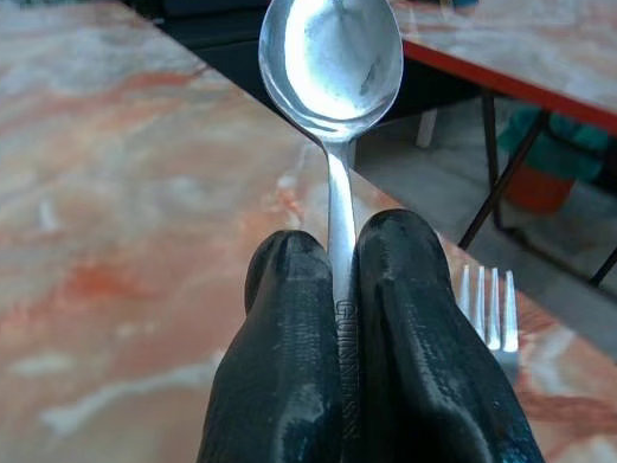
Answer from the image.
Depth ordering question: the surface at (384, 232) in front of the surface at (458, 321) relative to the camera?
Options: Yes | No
No
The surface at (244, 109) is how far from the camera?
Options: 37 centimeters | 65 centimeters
37 centimeters
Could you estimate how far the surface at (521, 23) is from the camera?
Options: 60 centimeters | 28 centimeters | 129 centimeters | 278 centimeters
60 centimeters
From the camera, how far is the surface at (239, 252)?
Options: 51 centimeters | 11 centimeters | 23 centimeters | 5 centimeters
23 centimeters
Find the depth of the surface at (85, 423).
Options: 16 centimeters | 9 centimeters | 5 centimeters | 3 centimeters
16 centimeters
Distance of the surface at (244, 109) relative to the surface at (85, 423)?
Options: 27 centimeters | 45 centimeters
27 centimeters
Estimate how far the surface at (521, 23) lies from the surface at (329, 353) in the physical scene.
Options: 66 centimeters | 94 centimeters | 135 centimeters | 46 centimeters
66 centimeters
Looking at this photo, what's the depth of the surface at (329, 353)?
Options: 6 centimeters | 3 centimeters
6 centimeters
